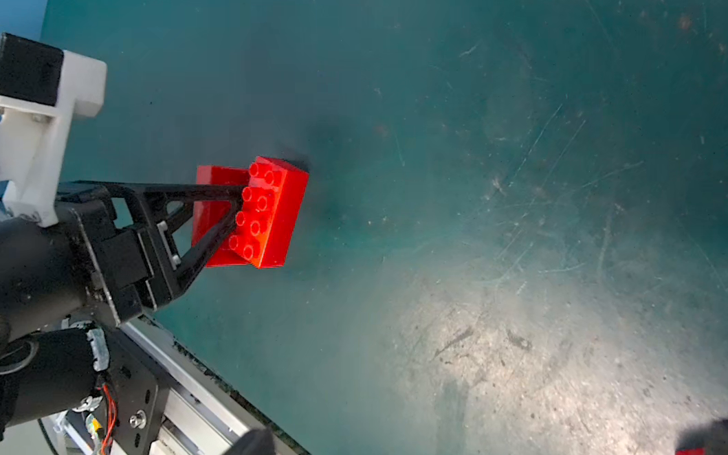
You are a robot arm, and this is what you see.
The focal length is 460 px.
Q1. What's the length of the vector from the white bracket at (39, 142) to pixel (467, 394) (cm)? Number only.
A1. 25.7

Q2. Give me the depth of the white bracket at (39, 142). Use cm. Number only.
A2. 28.6

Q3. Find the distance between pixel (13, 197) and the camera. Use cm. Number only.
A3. 28.2

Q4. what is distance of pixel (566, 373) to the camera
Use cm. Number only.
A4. 21.2

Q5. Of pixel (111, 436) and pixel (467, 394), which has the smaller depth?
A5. pixel (467, 394)

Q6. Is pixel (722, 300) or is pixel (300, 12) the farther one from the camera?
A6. pixel (300, 12)

